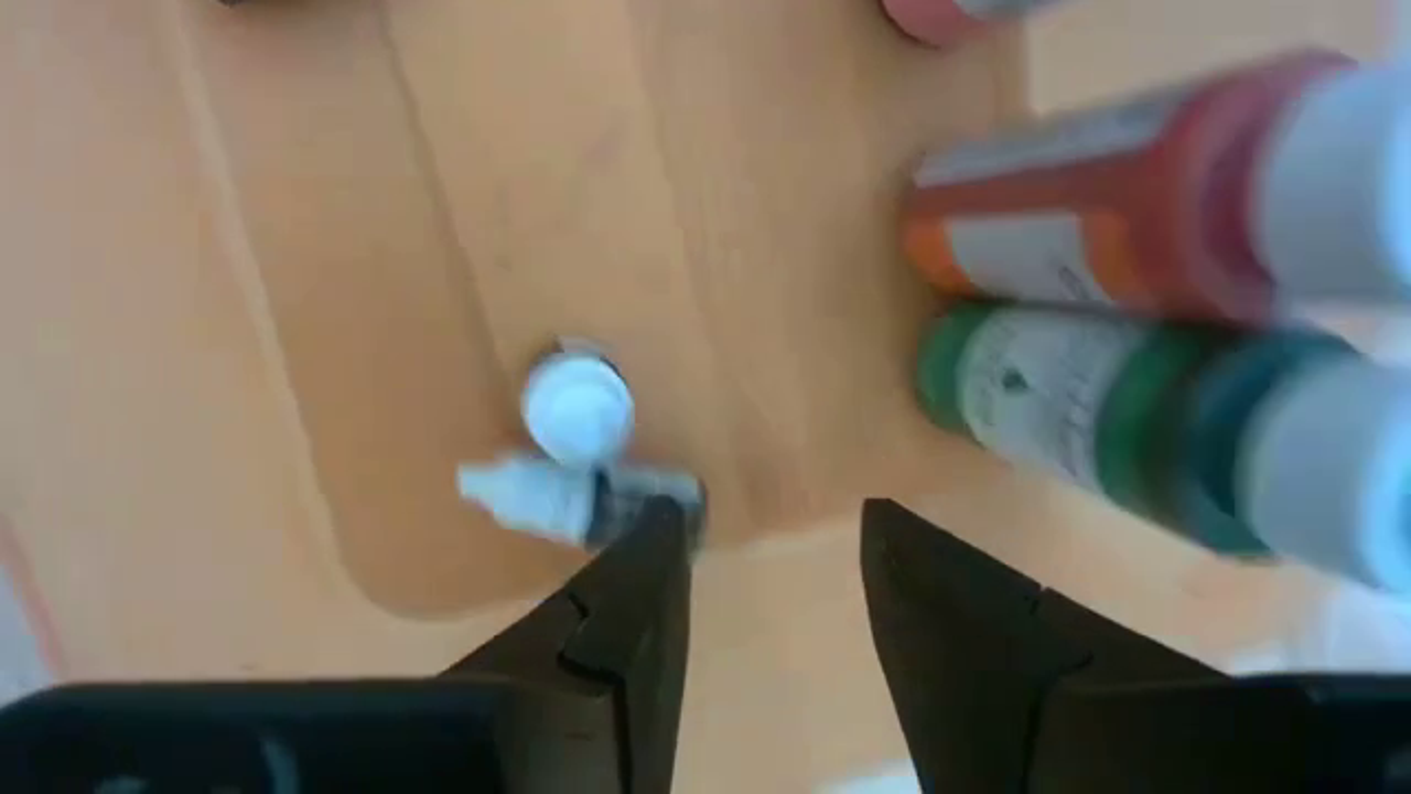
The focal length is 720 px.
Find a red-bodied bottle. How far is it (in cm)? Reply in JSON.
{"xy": [1202, 201], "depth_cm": 8.8}
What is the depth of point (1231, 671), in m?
0.219
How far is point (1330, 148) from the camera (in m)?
0.076
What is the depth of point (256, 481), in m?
0.144
